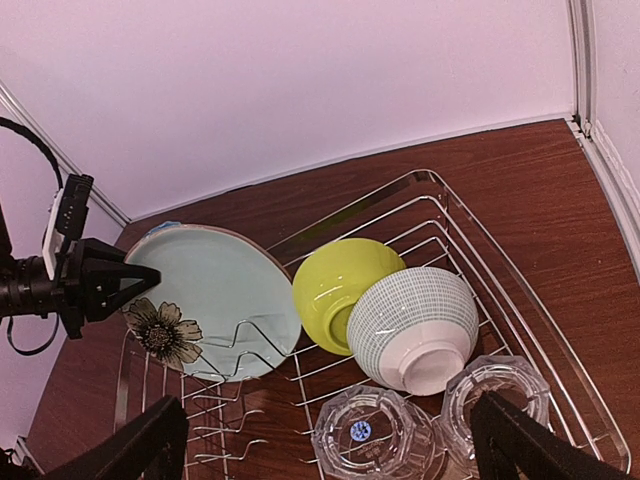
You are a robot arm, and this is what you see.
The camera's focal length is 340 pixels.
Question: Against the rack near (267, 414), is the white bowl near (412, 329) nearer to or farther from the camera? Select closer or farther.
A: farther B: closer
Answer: B

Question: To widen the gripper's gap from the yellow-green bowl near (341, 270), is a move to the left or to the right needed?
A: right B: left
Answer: B

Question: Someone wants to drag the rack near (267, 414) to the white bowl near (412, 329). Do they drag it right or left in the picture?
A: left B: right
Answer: B

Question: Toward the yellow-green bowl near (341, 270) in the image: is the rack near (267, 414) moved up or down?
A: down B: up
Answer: B

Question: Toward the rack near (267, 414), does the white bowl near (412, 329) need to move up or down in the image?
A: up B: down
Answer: B

